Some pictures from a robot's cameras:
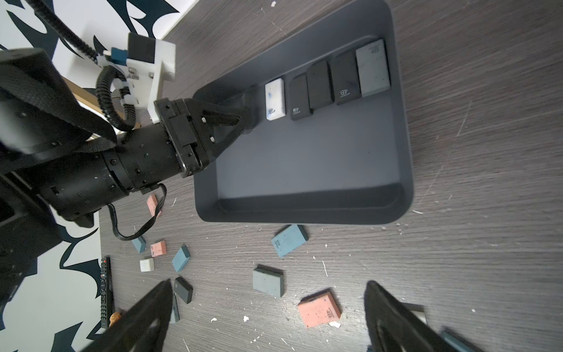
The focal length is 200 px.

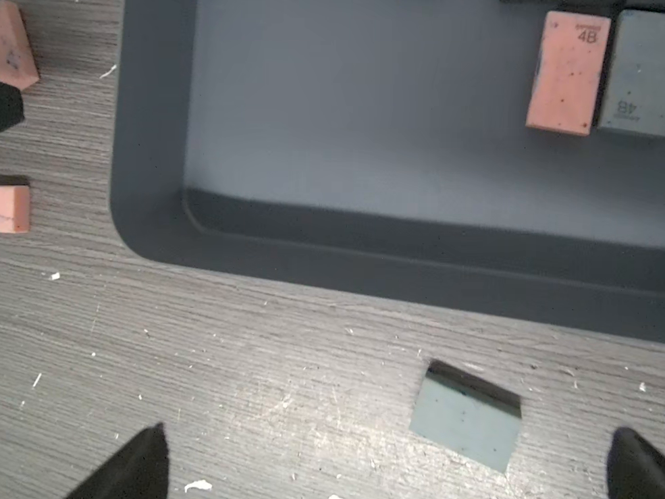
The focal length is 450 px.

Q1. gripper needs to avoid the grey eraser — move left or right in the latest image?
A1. left

